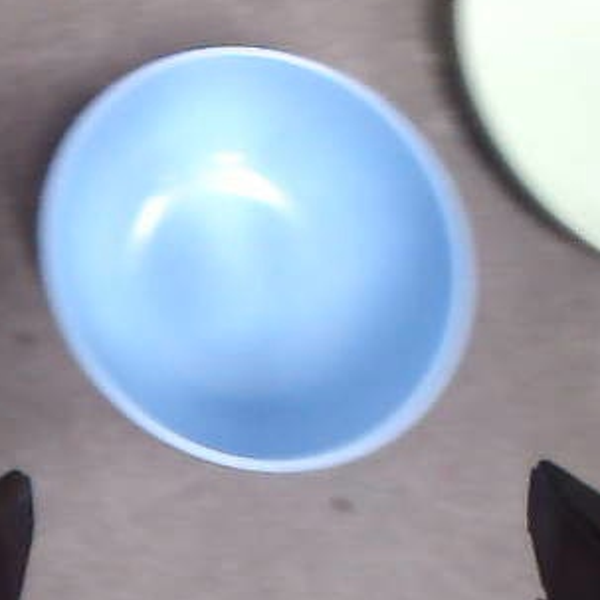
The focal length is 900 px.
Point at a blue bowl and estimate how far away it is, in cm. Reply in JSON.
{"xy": [258, 274], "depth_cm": 32.8}
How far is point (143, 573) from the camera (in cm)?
29.8
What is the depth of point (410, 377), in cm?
29.2
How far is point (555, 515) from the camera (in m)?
0.108
